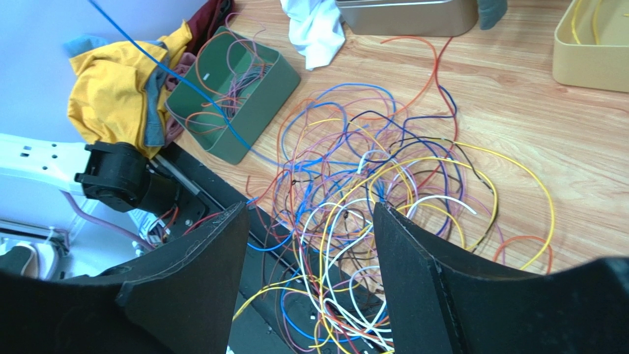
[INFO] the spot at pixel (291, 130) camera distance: 47.3 cm
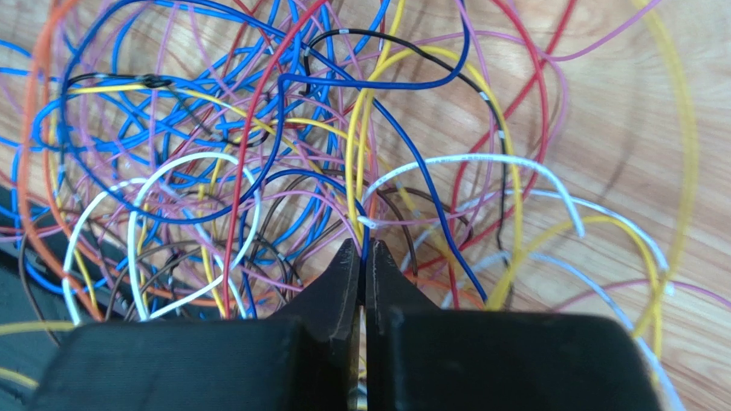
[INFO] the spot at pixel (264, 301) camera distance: 17.1 cm
